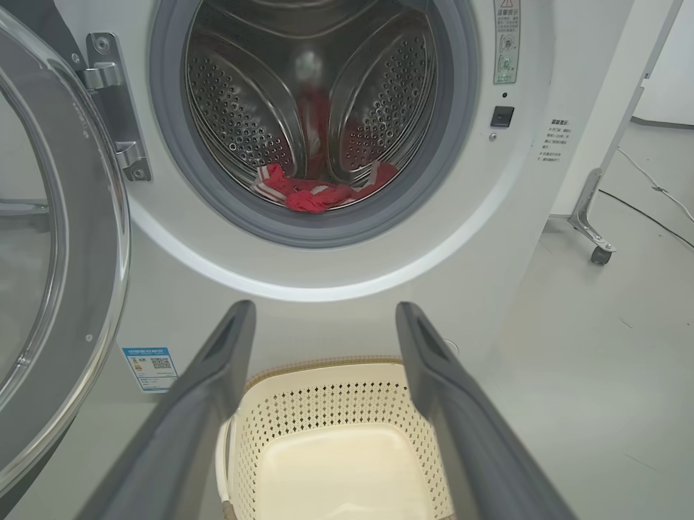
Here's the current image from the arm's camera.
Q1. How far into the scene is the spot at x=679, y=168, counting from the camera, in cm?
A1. It's 172.3 cm away.

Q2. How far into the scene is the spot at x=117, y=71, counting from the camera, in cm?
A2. It's 29.0 cm away.

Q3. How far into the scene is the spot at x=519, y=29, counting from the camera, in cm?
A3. It's 31.5 cm away.

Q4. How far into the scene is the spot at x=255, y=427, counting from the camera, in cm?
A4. It's 46.4 cm away.

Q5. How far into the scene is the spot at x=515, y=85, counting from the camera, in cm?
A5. It's 34.5 cm away.

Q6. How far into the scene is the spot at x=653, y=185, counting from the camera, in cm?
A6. It's 153.1 cm away.

